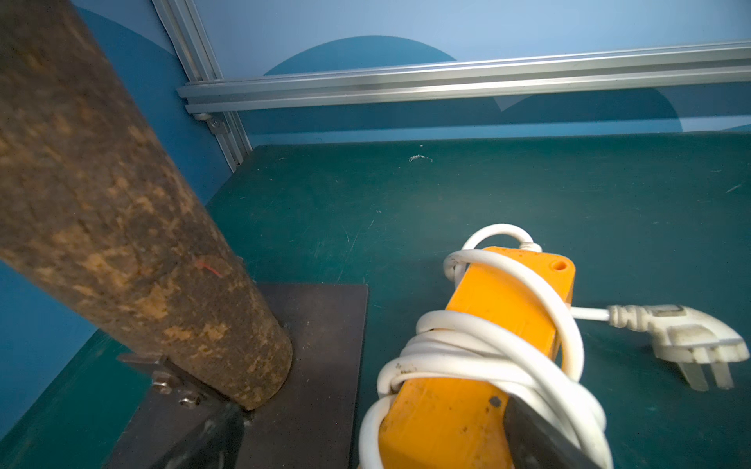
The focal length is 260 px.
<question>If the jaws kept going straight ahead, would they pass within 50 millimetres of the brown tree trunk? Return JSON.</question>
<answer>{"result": false}</answer>
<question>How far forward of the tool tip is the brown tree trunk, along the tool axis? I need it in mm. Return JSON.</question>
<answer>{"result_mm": 6}</answer>
